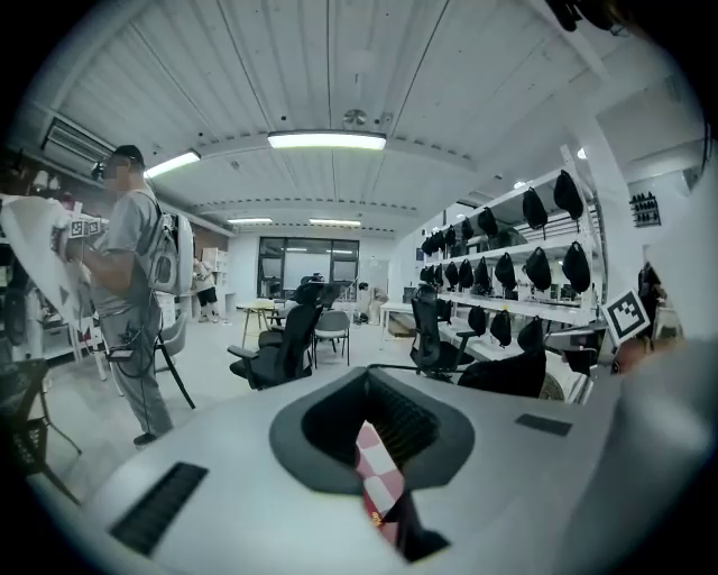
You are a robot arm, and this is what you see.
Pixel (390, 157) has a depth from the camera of 2.02 m.
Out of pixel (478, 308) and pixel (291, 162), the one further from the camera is pixel (291, 162).
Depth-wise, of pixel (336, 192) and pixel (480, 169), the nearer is pixel (480, 169).
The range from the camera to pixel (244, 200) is 3.15 m.
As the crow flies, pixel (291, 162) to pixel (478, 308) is 3.03 m.
